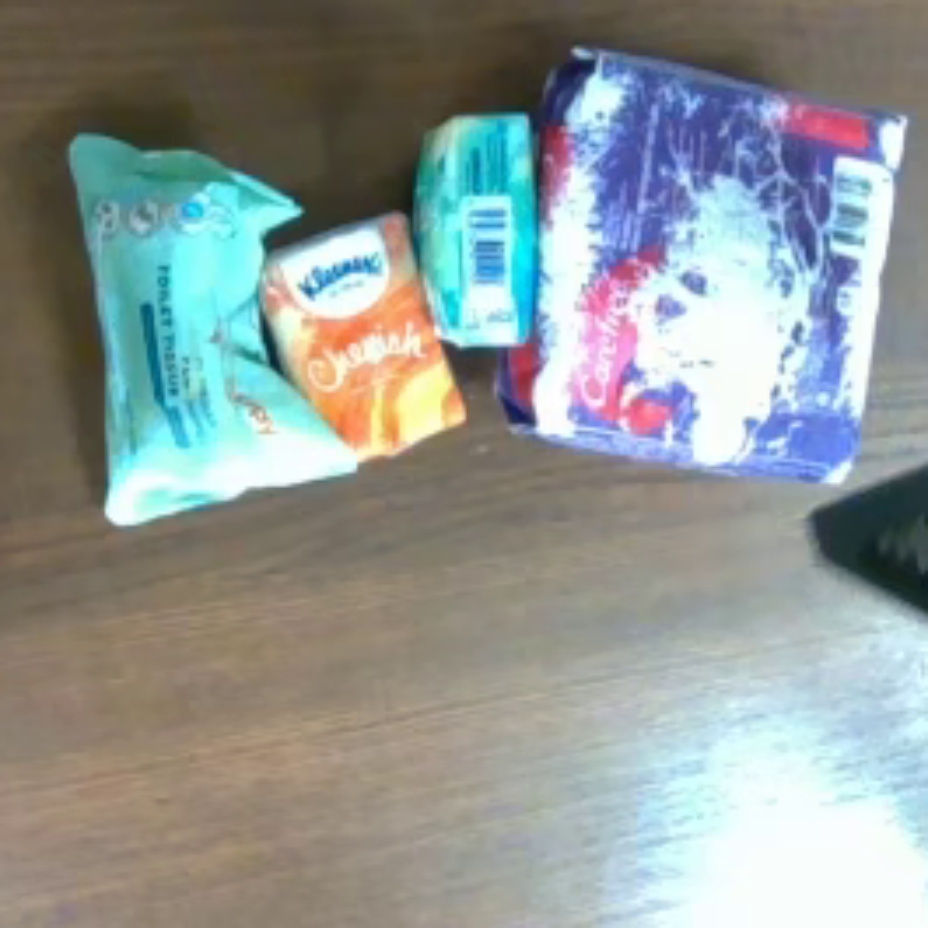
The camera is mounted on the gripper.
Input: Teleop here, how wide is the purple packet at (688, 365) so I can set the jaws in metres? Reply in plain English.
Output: Somewhere near 0.118m.
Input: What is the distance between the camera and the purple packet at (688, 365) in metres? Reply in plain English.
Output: Somewhere near 0.369m.
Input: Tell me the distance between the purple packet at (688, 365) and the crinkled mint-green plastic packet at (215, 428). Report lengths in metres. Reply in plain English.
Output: Close to 0.153m.
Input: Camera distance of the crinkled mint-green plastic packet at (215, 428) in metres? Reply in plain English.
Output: I'd say 0.355m.
